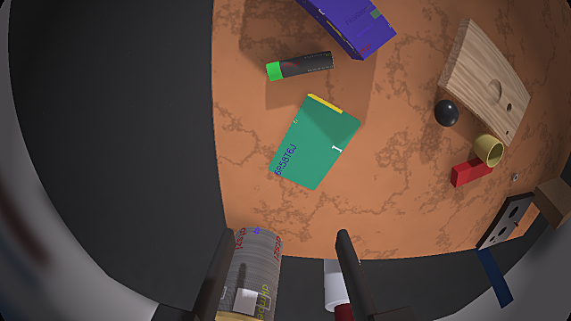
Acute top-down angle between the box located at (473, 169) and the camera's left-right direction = 20 deg
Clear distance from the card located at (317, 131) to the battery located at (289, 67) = 18mm
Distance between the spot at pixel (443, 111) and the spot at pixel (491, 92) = 79mm
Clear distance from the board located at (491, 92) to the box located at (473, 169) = 22mm
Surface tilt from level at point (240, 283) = 90 deg
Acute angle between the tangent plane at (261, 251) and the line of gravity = 0 deg
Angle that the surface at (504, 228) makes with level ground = 7 deg
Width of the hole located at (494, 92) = 29mm
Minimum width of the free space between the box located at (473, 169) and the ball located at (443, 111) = 65mm
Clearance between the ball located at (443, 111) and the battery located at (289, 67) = 100mm
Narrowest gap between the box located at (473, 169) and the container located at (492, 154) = 5mm
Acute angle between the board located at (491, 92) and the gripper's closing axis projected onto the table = 18 deg
